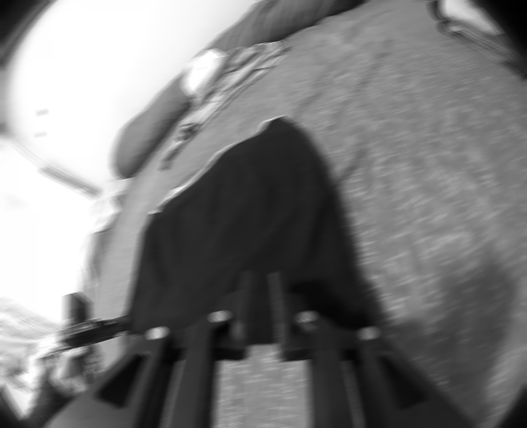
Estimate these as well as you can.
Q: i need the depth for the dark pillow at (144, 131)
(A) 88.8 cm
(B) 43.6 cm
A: A
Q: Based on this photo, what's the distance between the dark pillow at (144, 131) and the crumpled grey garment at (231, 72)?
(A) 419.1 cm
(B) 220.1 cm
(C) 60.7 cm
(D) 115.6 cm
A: C
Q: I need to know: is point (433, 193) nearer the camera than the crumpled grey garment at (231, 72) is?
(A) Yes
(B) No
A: A
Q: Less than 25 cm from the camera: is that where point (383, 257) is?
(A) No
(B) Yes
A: B
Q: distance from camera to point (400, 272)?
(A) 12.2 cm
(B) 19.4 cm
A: A
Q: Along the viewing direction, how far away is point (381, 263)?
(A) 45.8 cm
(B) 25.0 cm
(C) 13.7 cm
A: C
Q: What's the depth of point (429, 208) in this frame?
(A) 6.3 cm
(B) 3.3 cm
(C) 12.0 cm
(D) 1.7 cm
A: C
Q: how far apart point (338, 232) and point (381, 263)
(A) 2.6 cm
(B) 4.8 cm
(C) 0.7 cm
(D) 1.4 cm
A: B
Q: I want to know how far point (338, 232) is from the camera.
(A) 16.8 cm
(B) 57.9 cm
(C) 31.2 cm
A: A
